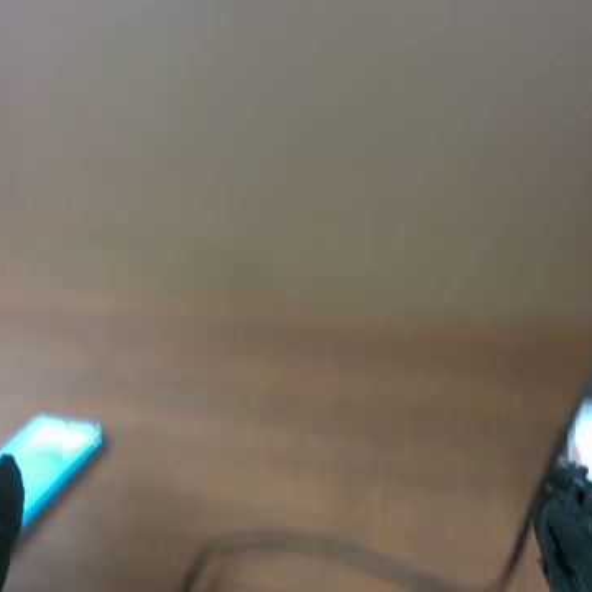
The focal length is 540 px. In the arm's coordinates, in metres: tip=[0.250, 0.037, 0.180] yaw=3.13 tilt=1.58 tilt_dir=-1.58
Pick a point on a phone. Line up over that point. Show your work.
Phone: at (53, 443)
Spot straight below the gripper: below the picture
Error right in the picture ≈ -0.184 m
Error up in the picture ≈ 0.255 m
Picture right, in the arm's axes = (cos(yaw), sin(yaw)) = (cos(3.13), sin(3.13)) = (-1.000, 0.012)
Picture up, in the arm's axes = (-sin(yaw), cos(yaw)) = (-0.012, -1.000)
Move = error right * picture right + error up * picture up = -0.184 * (-1.000, 0.012) + 0.255 * (-0.012, -1.000) = (0.181, -0.257) m
Goal = tip + move = (0.250, 0.037) + (0.181, -0.257) = (0.431, -0.220) m
Length of the move = sqrt(0.181^2 + (-0.257)^2) = 0.314 m
Lined up before moving (within 0.02 m)? 0.314 >= 0.02, so no
